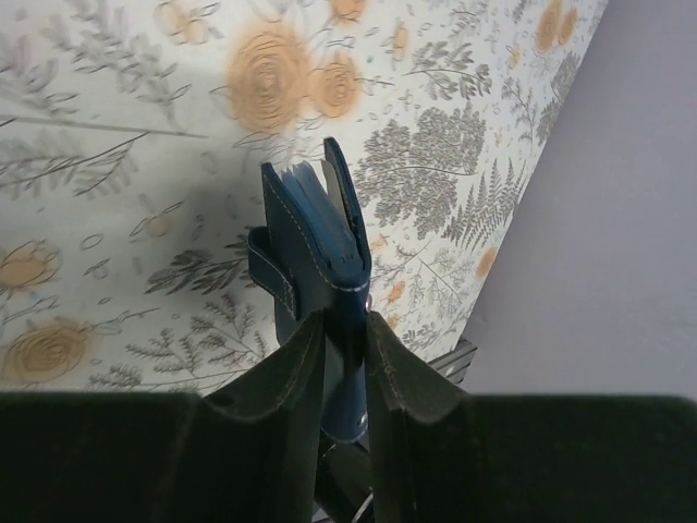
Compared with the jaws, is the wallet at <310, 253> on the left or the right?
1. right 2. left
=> 2.
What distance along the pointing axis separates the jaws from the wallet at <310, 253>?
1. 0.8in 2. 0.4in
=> 2.
